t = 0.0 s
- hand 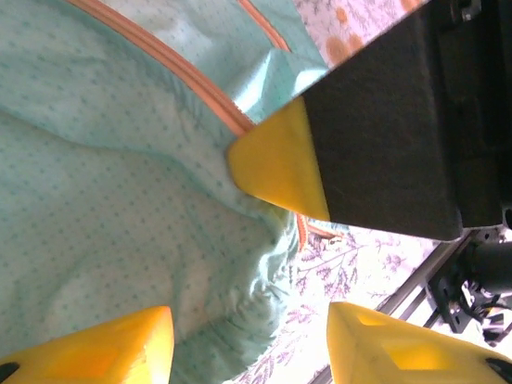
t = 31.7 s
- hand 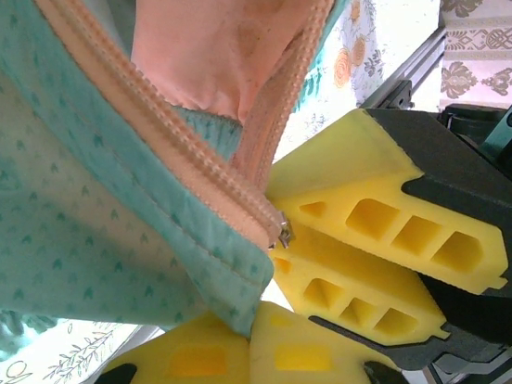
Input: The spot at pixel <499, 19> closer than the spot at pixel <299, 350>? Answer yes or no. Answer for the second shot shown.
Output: no
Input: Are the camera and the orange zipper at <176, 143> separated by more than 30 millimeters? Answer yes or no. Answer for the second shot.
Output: yes
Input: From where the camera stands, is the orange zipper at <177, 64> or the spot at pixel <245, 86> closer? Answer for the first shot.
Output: the orange zipper at <177, 64>
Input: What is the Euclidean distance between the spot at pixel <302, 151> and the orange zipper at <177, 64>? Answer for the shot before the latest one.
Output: 57 millimeters
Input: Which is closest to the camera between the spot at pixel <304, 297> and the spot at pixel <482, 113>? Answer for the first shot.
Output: the spot at pixel <482, 113>
